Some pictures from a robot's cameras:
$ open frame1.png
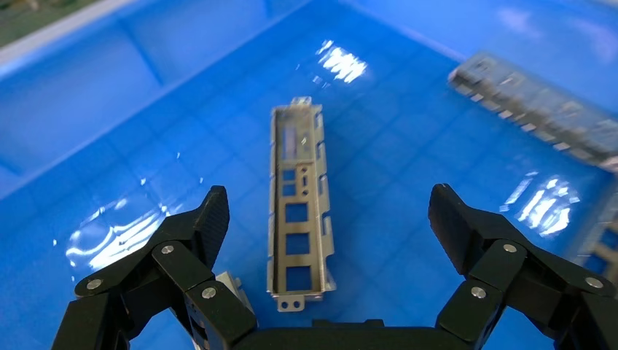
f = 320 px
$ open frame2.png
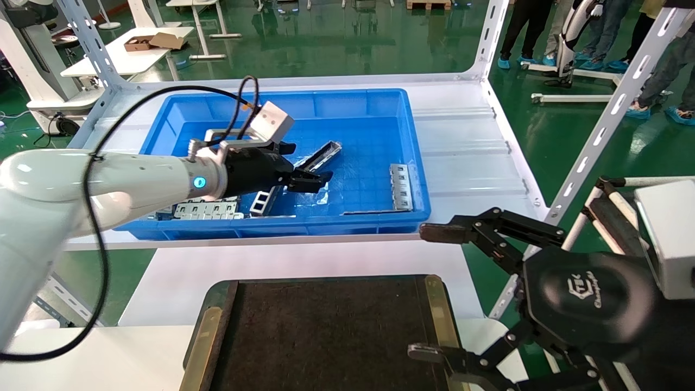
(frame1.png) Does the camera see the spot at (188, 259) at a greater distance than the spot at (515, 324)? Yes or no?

No

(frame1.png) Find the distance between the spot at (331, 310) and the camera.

0.203 m

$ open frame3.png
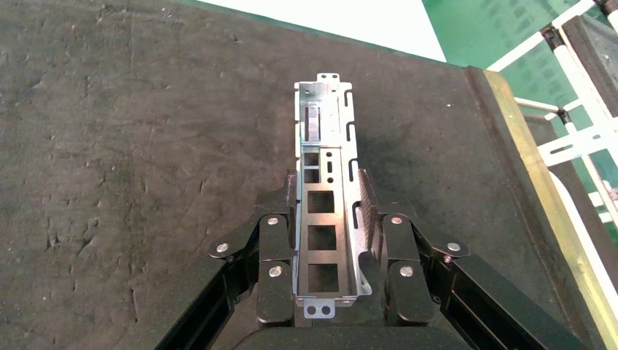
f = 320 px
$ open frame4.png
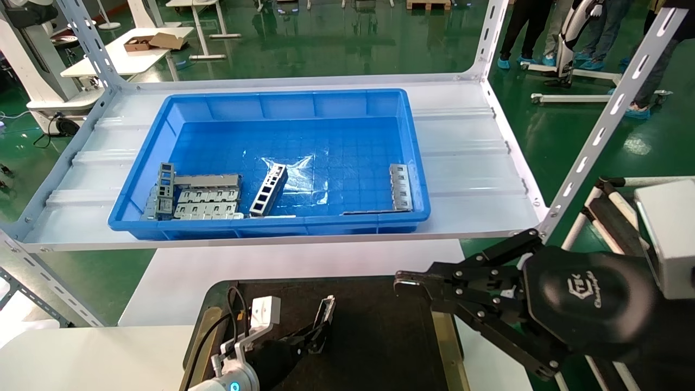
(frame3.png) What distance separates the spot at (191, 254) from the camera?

0.162 m

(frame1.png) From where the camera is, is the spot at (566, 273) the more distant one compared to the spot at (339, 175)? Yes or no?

No

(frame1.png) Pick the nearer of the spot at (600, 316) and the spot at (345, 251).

The spot at (600, 316)

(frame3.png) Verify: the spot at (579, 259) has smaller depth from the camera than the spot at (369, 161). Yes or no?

No

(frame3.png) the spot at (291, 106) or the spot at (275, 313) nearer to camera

The spot at (275, 313)

